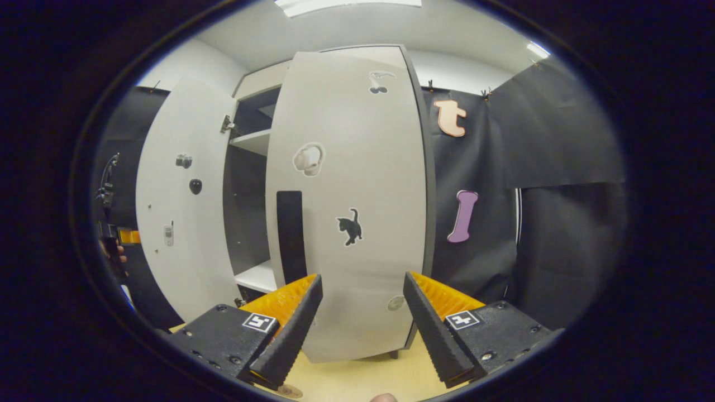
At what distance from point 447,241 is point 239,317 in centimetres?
92.1

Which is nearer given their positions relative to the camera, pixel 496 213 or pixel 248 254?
pixel 248 254

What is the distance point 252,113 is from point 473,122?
105.8cm

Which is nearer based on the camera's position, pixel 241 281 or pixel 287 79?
pixel 287 79

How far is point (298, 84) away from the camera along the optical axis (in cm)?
30.5

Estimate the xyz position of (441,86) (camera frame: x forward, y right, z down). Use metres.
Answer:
(0.779, 0.515, -0.826)

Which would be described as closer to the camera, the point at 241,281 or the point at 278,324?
the point at 278,324

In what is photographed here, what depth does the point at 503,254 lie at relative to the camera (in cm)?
69.9

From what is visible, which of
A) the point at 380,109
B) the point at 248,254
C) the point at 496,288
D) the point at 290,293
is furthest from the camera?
the point at 496,288

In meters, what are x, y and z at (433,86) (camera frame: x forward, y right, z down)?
(0.789, 0.467, -0.825)

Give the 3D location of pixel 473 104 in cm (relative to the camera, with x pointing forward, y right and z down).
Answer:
(72.1, 68.0, -66.7)

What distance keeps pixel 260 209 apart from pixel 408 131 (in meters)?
0.520

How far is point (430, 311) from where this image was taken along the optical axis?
0.083 metres

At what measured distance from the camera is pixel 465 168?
0.767 meters

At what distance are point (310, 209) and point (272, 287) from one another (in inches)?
11.79

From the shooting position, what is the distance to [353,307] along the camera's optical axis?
316 mm

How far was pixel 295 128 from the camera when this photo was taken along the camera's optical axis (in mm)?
303

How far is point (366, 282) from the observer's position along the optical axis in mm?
313

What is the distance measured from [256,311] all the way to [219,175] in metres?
0.479

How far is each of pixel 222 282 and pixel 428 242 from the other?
55.4cm

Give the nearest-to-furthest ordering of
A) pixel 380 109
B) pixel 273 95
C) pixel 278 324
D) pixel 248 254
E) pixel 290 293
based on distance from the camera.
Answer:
pixel 278 324
pixel 290 293
pixel 380 109
pixel 273 95
pixel 248 254

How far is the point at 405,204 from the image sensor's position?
309mm

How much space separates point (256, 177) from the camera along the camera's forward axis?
0.527 metres
